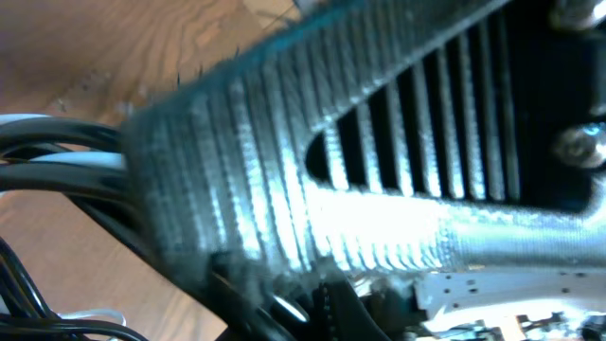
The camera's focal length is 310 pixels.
The spot at pixel (109, 252) and the spot at pixel (444, 318): which one is nearer to the camera?
spot at pixel (109, 252)
How much distance lies between the spot at pixel (105, 319) and the spot at pixel (109, 252), point to point? Give it in cm.
5.8
What's the depth to the spot at pixel (45, 264)? Give it in cm.
24.2
